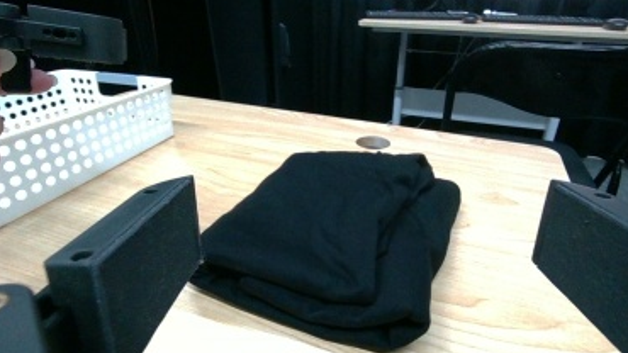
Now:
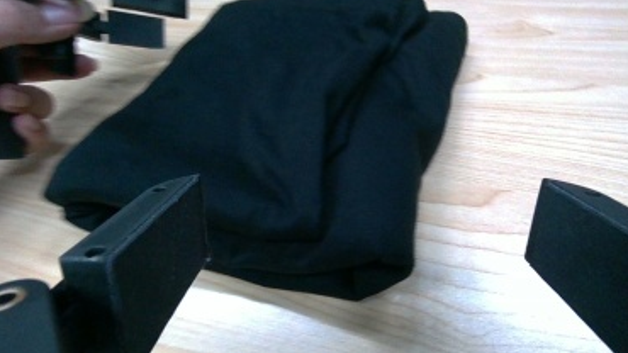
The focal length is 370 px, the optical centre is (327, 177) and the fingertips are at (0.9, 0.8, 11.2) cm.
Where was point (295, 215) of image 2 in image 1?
[359, 287]
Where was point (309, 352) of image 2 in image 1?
out of view
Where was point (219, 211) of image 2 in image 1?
[308, 281]
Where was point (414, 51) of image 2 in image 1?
[426, 202]
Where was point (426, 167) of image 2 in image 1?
[434, 277]
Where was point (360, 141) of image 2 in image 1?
[396, 250]
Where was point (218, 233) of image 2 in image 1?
[302, 296]
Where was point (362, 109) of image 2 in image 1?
[396, 232]
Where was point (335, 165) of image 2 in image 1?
[380, 262]
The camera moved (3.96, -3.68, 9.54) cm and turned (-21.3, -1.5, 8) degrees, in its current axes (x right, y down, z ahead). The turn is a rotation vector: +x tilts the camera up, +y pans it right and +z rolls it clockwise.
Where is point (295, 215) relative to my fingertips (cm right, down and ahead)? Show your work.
In image 1: (359, 287)
Lens distortion: small
Without the rotation = (359, 287) rotated by (21.3, 1.5, -8) degrees = (373, 141)
Disparity in x = 373 - 295 = 78 px
Pixels from centre = 373 - 327 = 46 px
Depth = (focal length * move right - pixels from centre * move ahead) / disparity = (370 * 3.96 - 46 * 9.54) / 78 = (1465.2 - 438.84) / 78 = 1026.36 / 78 = 13.2 cm
Right of the camera = (x - centre x) * depth / focal length = (295 - 327) * 13.2 / 370 = -1.1 cm
Down from the camera = (y - centre y) * depth / focal length = (215 - 177) * 13.2 / 370 = 1.4 cm
From the fingertips = (right, down, depth) - fingertips = (-1.1, 1.4, 13.2) - (0.9, 0.8, 11.2) = (-2.0, 0.6, 2.0) cm
Between the fingers? no
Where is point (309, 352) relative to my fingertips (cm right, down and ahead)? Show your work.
In image 1: out of view, so can't triangulate
Estimated depth ≈ 14.2 cm
Right of the camera = (x - centre x) * depth / focal length = (309 - 327) * 14.2 / 370 = -0.7 cm
Down from the camera = (y - centre y) * depth / focal length = (352 - 177) * 14.2 / 370 = 6.7 cm
From the fingertips = (right, down, depth) - fingertips = (-0.7, 6.7, 14.2) - (0.9, 0.8, 11.2) = (-1.6, 5.9, 3.0) cm
Between the fingers? no
